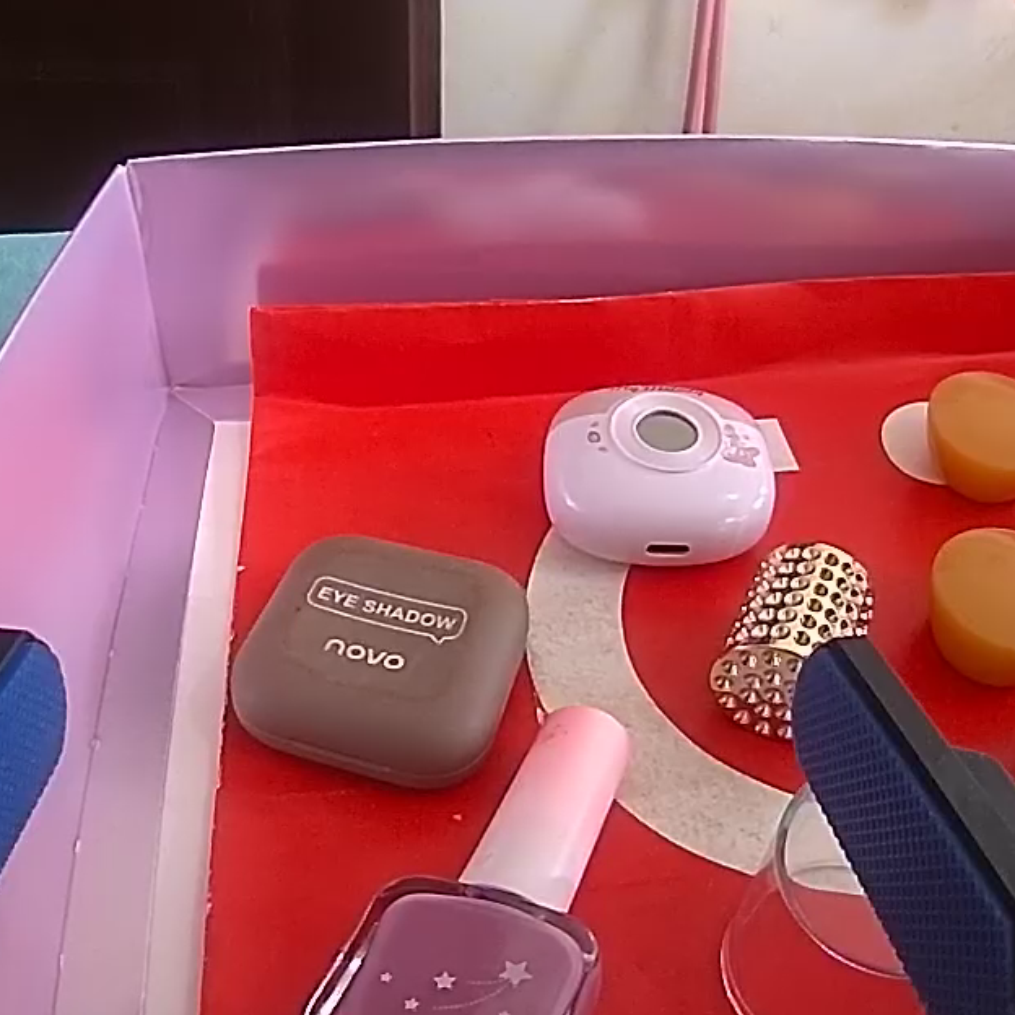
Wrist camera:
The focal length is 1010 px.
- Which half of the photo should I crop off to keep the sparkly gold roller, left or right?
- Left.
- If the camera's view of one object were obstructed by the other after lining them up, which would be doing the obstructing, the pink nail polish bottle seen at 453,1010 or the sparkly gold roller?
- The pink nail polish bottle.
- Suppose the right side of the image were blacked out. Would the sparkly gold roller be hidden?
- Yes.
